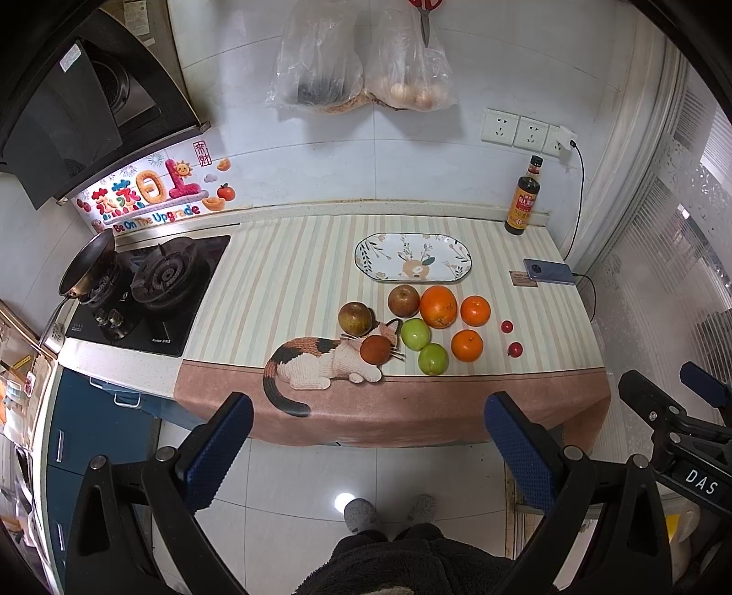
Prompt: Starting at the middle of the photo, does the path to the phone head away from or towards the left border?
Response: Away from

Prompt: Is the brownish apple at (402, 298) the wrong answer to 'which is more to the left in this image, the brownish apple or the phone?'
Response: No

